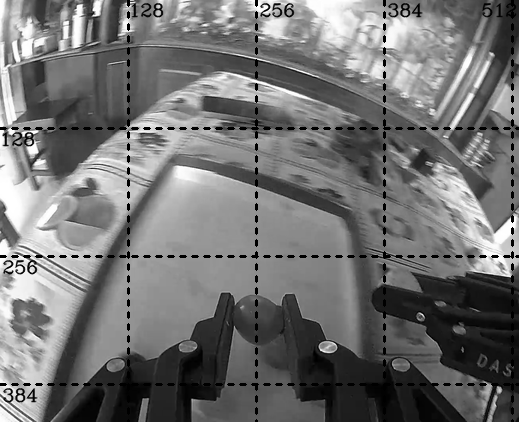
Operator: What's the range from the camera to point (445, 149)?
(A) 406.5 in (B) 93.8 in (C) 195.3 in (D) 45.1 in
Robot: (D)
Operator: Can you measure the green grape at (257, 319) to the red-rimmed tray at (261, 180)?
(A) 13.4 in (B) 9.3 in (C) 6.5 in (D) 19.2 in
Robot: (C)
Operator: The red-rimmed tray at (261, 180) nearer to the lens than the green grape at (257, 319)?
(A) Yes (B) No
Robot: (B)
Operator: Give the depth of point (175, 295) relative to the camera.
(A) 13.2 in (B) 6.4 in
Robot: (B)
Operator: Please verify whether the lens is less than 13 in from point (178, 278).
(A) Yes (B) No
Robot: (A)
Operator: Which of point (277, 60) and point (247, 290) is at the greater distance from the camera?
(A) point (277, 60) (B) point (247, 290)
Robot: (A)
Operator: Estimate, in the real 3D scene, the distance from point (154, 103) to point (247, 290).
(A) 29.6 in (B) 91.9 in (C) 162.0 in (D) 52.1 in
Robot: (D)
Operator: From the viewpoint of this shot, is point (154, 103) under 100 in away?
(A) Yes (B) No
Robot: (A)
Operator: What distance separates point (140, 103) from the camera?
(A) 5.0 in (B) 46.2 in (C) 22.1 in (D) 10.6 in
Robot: (B)
